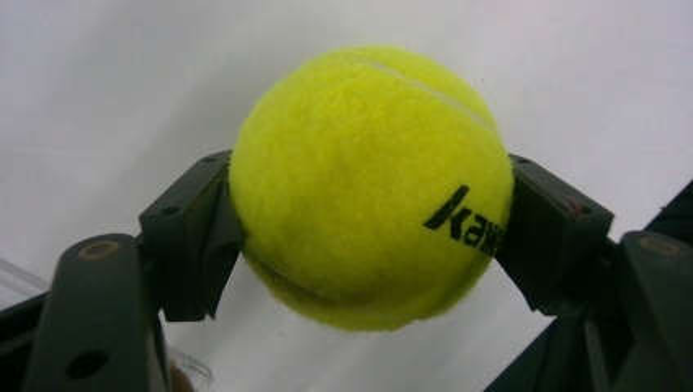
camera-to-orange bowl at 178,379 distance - Not in this picture
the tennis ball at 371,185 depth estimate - 54 millimeters
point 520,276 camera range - 85 millimeters
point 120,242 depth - 71 millimeters
